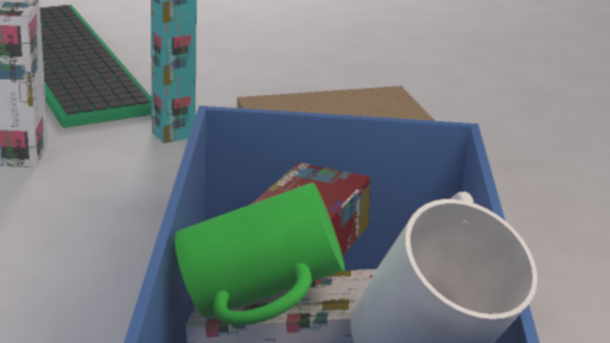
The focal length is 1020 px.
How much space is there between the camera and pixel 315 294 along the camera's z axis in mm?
795

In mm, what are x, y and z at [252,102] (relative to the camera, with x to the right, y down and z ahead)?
(-62, -81, 1189)

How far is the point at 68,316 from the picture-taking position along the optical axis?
0.930 metres

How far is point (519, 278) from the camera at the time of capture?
68.2 cm

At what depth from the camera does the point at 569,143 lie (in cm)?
132.4

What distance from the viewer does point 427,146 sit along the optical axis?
0.952 m

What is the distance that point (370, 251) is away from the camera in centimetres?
100.7

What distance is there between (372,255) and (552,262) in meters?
0.196

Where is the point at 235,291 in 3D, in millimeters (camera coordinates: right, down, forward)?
(-50, 86, 735)

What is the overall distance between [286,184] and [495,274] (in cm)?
22.6

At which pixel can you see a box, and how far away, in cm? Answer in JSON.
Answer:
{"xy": [173, 63], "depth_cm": 121.2}

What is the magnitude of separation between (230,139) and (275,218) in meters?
0.240

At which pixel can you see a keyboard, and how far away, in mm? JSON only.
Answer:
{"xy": [86, 72], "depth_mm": 1397}

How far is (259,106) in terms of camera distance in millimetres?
1182

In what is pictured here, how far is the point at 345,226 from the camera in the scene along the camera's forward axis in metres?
0.850

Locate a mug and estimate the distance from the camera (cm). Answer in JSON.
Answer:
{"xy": [259, 255], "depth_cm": 72.6}
